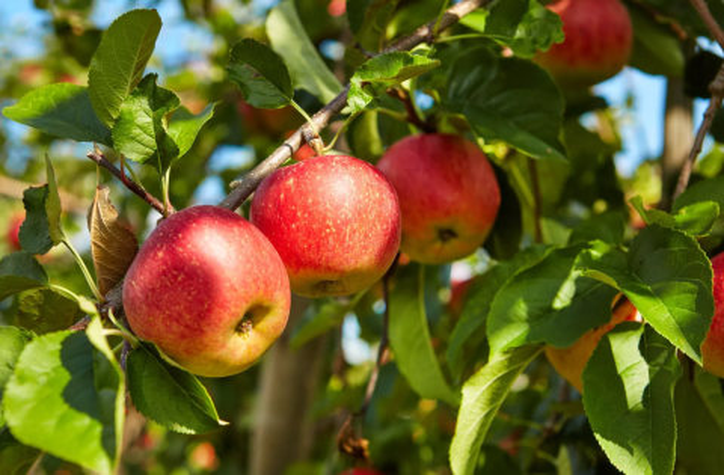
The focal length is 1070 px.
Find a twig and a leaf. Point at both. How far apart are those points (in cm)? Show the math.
Twig: pixel (536, 198), depth: about 71.8 cm
Leaf: pixel (415, 337), depth: about 68.7 cm
Difference in the image plane: about 12.2 cm
Depth difference = 71.8 - 68.7 = 3.1 cm
Total distance = sqrt(difference in the image plane^2 + depth difference^2) = sqrt(12.2^2 + 3.1^2) = 12.6 cm
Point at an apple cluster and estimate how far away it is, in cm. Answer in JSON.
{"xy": [302, 246], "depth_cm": 48.2}
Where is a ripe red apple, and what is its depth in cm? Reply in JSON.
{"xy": [208, 291], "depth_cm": 44.3}
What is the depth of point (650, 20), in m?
0.774
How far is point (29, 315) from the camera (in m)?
0.497
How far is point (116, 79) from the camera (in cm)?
47.9
